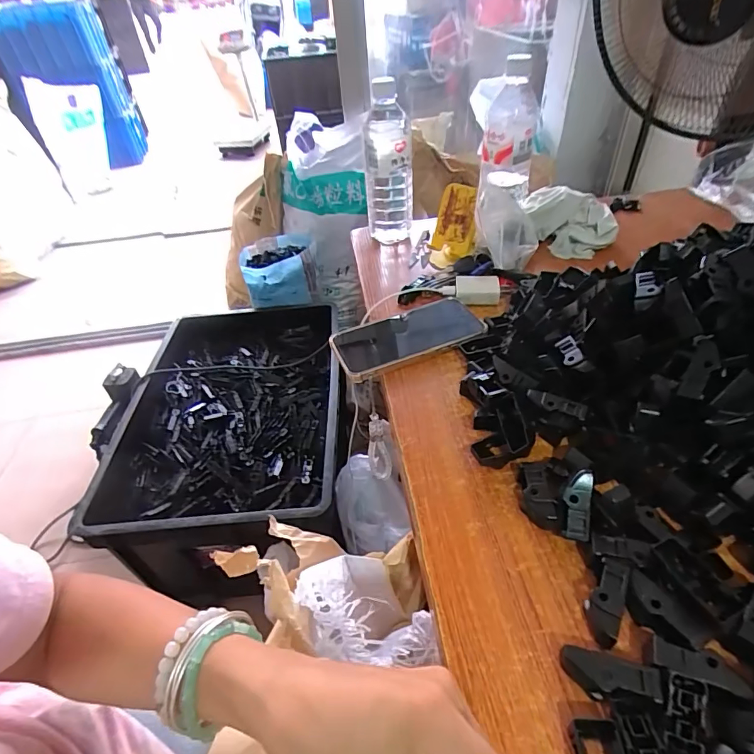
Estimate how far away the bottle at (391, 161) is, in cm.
63.2
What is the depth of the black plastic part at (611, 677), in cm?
24.9
